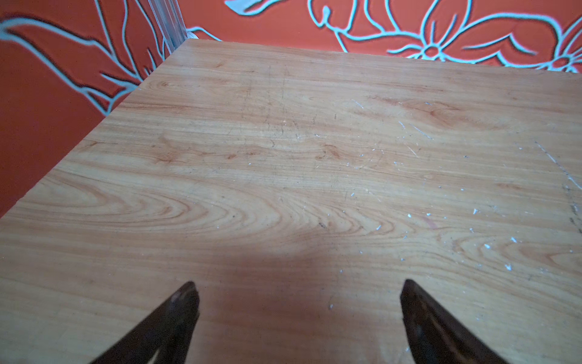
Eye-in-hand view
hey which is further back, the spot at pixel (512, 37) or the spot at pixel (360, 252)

spot at pixel (512, 37)

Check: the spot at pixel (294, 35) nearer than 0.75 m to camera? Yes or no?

Yes

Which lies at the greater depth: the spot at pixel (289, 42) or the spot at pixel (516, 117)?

spot at pixel (289, 42)

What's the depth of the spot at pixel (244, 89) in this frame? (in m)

0.308

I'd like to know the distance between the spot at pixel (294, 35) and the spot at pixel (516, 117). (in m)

0.378

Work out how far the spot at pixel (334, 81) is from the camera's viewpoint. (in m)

0.325

